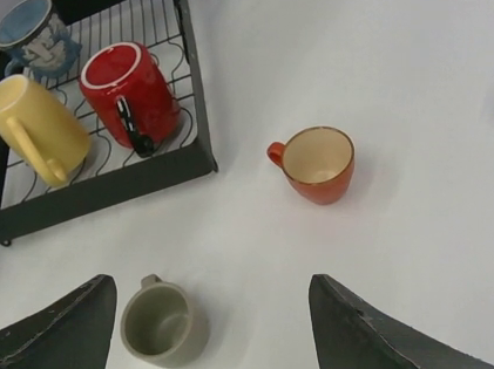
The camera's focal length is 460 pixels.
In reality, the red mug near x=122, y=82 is 0.08 m wide.
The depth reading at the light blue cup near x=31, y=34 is 0.58 m.
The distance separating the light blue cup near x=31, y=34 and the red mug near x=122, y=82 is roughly 0.21 m.
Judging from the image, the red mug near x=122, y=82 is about 0.12 m long.
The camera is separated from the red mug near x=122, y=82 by 0.46 m.
